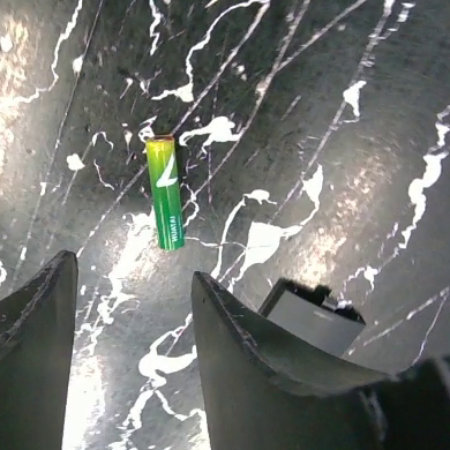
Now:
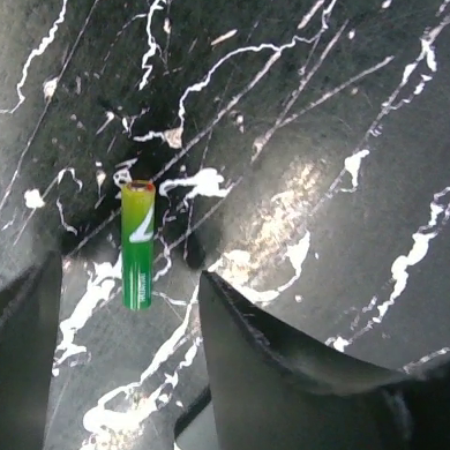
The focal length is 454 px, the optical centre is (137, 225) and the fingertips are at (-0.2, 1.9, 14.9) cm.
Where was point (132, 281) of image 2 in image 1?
[164, 225]
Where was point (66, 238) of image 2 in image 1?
[105, 194]
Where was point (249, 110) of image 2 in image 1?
[248, 59]
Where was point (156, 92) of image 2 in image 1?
[165, 56]
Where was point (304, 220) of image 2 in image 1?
[314, 155]
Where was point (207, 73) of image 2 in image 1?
[206, 32]
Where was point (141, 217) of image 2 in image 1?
[163, 164]
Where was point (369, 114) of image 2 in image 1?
[359, 47]
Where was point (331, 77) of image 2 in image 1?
[318, 19]
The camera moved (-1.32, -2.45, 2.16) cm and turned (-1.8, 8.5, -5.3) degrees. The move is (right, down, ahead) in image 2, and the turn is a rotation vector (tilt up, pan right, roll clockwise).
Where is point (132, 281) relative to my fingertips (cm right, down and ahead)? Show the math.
Match in image 1: (164, 225)
Lens distortion: small
Without the rotation = (164, 225) rotated by (1.8, -8.5, 5.3) degrees = (97, 210)
Shift in y = 210 - 281 = -71 px
Pixels from centre = 210 - 225 = -15 px
Depth = (focal length * move down - pixels from centre * move ahead) / shift = (454 * (-2.45) - (-15) * 2.16) / (-71) = (-1112.3 - (-32.4)) / (-71) = -1079.9 / (-71) = 15.2 cm
Right of the camera = (x - centre x) * depth / focal length = (132 - 137) * 15.2 / 454 = -0.2 cm
Down from the camera = (y - centre y) * depth / focal length = (281 - 225) * 15.2 / 454 = 1.9 cm
From the fingertips = (right, down, depth) - fingertips = (-0.2, 1.9, 15.2) - (-0.2, 1.9, 14.9) = (0.0, 0.0, 0.3) cm
Between the fingers? yes
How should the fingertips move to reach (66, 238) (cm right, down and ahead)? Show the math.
Match in image 1: (105, 194)
Lens distortion: small
Without the rotation = (105, 194) rotated by (1.8, -8.5, 5.3) degrees = (40, 173)
Shift in y = 173 - 238 = -65 px
Pixels from centre = 173 - 225 = -52 px
Depth = (focal length * move down - pixels from centre * move ahead) / shift = (454 * (-2.45) - (-52) * 2.16) / (-65) = (-1112.3 - (-112.32)) / (-65) = -999.98 / (-65) = 15.4 cm
Right of the camera = (x - centre x) * depth / focal length = (66 - 137) * 15.4 / 454 = -2.4 cm
Down from the camera = (y - centre y) * depth / focal length = (238 - 225) * 15.4 / 454 = 0.4 cm
From the fingertips = (right, down, depth) - fingertips = (-2.4, 0.4, 15.4) - (-0.2, 1.9, 14.9) = (-2.2, -1.5, 0.5) cm
Between the fingers? maybe
